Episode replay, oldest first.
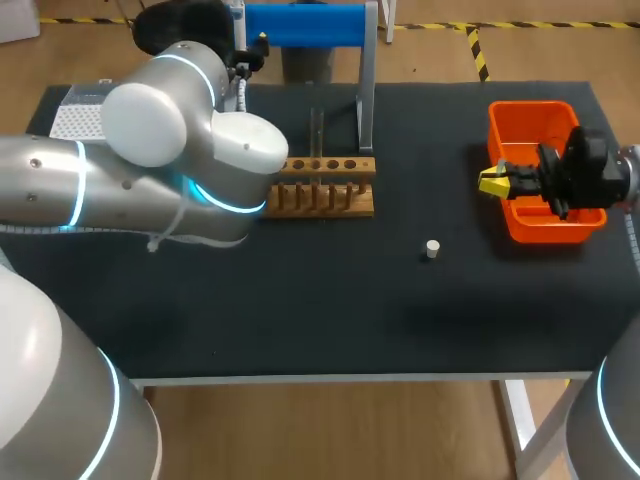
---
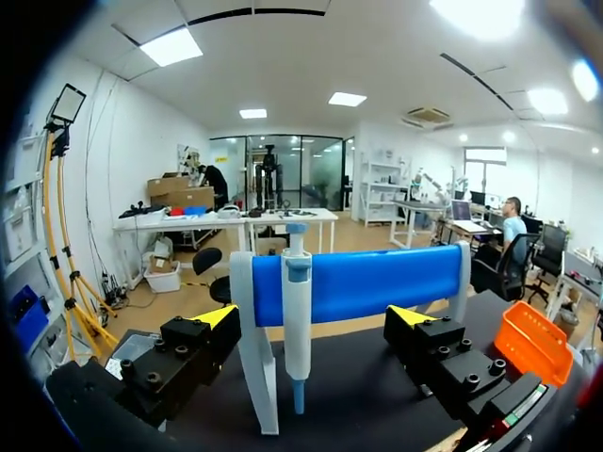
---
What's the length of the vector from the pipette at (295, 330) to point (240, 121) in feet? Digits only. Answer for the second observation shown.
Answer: 18.3
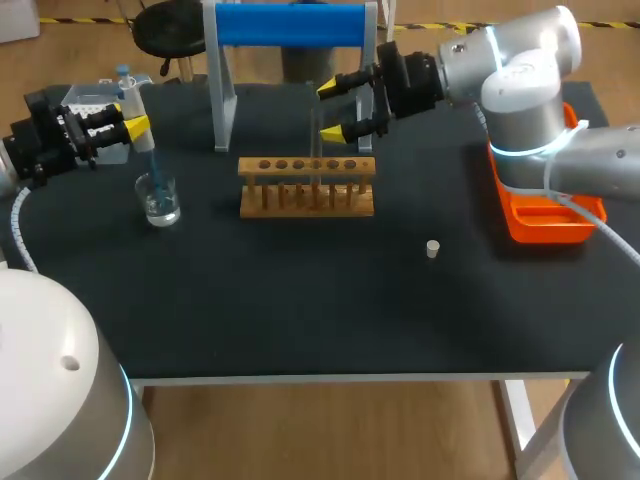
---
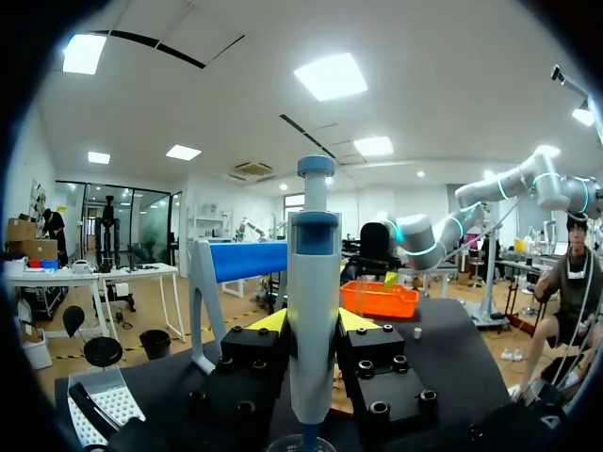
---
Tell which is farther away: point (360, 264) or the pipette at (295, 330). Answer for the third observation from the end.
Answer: point (360, 264)
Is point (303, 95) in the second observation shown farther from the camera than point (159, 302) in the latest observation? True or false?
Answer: true
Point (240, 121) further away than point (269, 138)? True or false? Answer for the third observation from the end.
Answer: false
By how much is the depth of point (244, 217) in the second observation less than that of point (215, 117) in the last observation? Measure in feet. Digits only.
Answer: 1.6
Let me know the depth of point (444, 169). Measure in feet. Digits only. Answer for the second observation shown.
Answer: 15.3
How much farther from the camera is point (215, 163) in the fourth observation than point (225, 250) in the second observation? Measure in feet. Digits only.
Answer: 2.8
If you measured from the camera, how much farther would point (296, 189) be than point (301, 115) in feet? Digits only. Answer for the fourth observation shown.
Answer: 12.0
